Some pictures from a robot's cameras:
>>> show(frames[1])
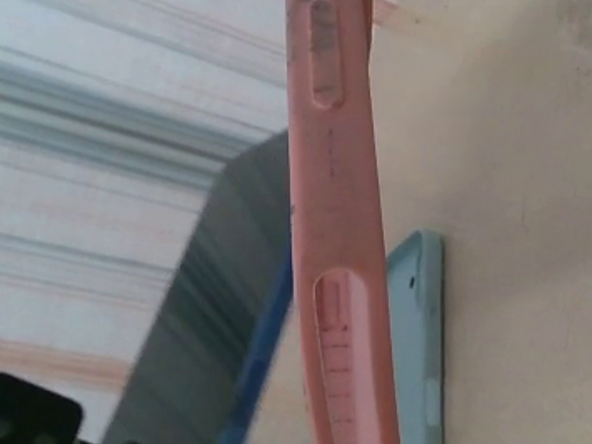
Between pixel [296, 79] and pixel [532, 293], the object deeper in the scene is pixel [532, 293].
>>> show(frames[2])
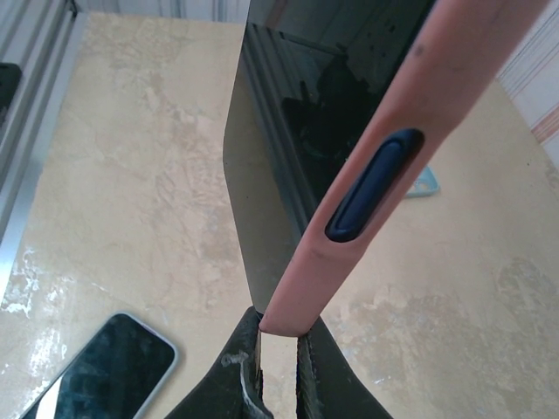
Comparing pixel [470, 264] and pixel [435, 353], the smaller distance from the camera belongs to pixel [435, 353].
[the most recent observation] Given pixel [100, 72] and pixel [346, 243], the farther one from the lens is pixel [100, 72].
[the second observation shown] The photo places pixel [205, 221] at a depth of 0.38m.
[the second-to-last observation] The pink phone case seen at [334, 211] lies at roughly 0.07m from the camera.
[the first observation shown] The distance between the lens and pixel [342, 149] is 0.08m.
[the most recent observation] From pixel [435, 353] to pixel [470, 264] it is 0.12m.
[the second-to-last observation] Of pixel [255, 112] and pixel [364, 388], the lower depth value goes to pixel [364, 388].
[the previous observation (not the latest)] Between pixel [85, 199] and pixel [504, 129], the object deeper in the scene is pixel [85, 199].
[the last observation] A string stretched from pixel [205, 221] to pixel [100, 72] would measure 0.28m.
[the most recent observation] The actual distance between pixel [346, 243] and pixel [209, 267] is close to 0.31m.
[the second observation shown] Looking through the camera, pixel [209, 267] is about 0.35m away.
